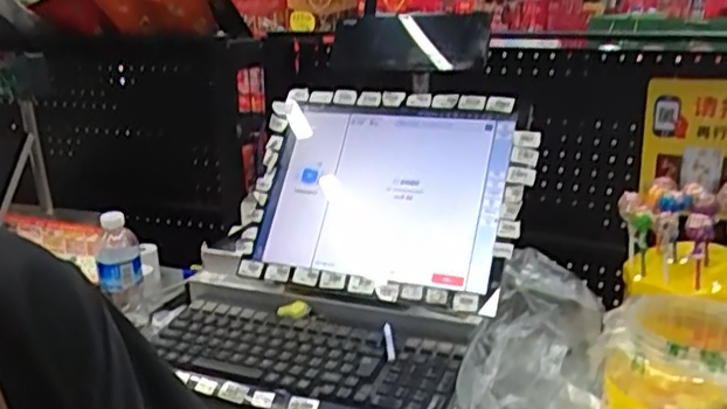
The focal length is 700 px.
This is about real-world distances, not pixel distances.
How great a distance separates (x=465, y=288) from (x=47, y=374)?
2.015 feet

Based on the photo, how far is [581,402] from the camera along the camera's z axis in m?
0.673

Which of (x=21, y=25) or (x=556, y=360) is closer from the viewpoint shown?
(x=556, y=360)

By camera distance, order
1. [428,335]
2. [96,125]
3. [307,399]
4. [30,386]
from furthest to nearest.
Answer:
[96,125], [428,335], [307,399], [30,386]

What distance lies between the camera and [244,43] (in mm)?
1357

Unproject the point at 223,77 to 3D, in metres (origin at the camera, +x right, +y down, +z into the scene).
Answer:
(-0.253, -0.229, 1.262)

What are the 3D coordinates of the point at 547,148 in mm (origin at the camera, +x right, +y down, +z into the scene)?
(304, -92, 1154)

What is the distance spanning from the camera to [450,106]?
3.013 feet

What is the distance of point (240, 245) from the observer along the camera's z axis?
36.64 inches

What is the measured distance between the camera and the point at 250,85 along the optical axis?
1.367m

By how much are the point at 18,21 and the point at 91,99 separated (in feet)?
0.674

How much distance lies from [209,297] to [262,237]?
10.7cm

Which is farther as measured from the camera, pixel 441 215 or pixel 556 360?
pixel 441 215

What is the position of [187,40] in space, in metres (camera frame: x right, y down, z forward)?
(-0.323, -0.301, 1.279)

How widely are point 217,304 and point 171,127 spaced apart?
1.864 ft

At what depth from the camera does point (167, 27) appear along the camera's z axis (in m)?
1.290

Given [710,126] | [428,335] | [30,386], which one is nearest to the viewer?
[30,386]

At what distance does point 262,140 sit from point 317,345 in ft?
2.135

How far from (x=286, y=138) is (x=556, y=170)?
0.442m

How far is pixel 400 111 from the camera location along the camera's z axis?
0.928 m

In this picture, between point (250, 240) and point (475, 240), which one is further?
point (250, 240)

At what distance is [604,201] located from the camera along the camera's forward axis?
1033 millimetres

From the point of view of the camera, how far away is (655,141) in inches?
39.43
